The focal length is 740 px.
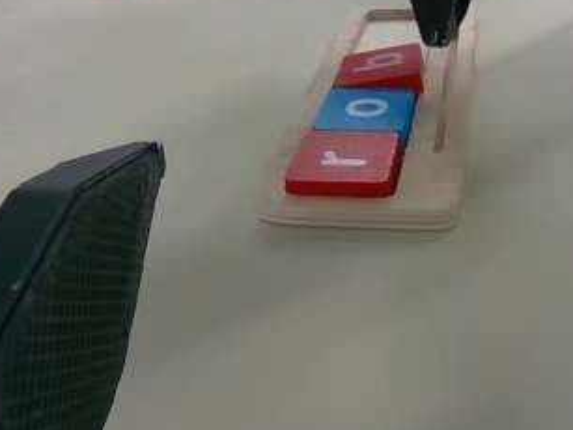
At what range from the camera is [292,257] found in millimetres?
195

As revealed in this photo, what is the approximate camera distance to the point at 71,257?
73mm

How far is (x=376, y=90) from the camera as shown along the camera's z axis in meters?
0.23

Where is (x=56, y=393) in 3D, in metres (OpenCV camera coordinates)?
(-0.021, 0.016, 0.072)

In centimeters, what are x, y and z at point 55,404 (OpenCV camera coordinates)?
(-2.1, 1.7, 7.2)

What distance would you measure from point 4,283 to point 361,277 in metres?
0.13

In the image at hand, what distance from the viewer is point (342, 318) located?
172 mm

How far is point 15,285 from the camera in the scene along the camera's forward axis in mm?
66

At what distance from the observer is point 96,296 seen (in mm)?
80

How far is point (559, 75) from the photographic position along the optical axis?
0.24m

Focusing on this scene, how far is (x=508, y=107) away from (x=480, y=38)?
5.3cm

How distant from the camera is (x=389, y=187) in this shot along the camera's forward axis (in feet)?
0.64

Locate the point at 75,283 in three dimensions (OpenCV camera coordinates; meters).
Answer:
(-0.020, 0.006, 0.074)

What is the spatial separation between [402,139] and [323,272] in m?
0.05

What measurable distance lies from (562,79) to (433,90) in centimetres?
5.1

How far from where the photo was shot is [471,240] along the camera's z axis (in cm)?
19.1

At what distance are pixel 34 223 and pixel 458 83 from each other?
0.18 meters
